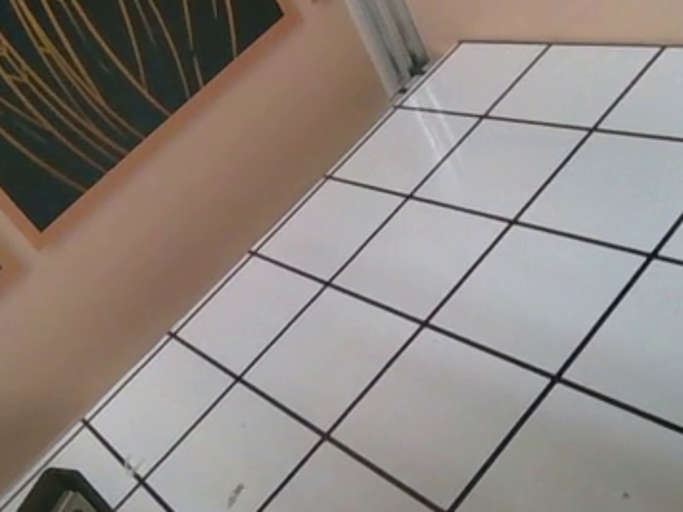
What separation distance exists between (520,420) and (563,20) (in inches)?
15.08

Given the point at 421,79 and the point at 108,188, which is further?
the point at 421,79

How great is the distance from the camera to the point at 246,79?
713 mm

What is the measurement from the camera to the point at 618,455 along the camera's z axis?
0.394 m

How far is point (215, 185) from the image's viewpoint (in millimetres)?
714

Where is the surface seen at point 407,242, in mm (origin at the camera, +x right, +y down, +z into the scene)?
(48, -10, 581)

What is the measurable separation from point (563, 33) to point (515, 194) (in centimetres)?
19.3

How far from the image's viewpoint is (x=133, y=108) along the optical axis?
645 millimetres

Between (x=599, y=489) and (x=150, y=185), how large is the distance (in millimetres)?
450

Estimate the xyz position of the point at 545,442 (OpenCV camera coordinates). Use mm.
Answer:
(107, 99, 415)

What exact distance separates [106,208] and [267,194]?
0.558 ft

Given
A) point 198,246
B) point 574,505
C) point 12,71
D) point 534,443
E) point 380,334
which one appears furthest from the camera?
point 198,246

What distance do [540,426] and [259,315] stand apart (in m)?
0.244

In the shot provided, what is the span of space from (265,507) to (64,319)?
0.945ft

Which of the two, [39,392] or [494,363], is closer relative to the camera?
[494,363]

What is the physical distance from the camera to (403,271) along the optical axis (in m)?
0.559

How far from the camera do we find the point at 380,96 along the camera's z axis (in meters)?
0.825

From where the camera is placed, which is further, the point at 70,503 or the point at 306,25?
the point at 306,25

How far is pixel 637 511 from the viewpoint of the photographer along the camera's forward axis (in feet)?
1.211

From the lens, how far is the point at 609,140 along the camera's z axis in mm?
570

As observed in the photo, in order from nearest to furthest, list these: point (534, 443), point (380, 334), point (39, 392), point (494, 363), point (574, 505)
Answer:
point (574, 505), point (534, 443), point (494, 363), point (380, 334), point (39, 392)

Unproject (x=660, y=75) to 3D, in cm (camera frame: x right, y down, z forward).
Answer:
(23.2, -13.2, 59.6)

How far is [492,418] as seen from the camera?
43.8cm
